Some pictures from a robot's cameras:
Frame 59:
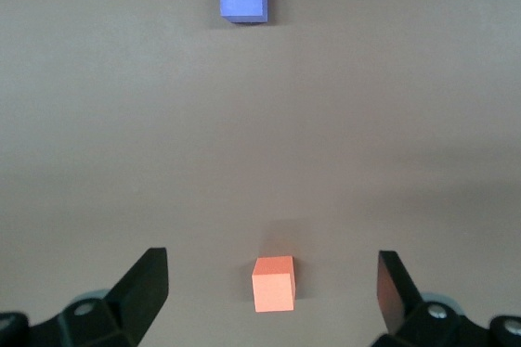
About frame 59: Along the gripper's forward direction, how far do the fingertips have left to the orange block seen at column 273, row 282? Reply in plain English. 37.6 centimeters.
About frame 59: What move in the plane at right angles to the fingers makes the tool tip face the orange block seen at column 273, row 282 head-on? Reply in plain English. Go 2.7 centimeters left and 23.1 centimeters down.
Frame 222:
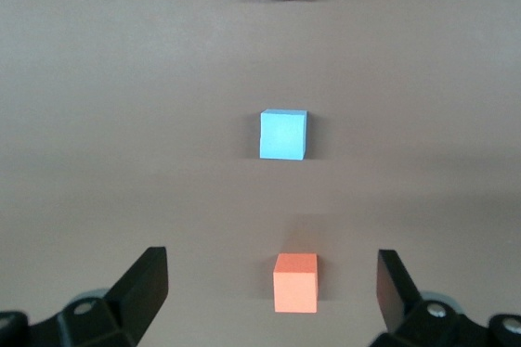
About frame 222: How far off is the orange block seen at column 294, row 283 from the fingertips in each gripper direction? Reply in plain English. To get to the orange block seen at column 294, row 283: 0.7 centimeters right, 20.8 centimeters down and 33.4 centimeters forward.
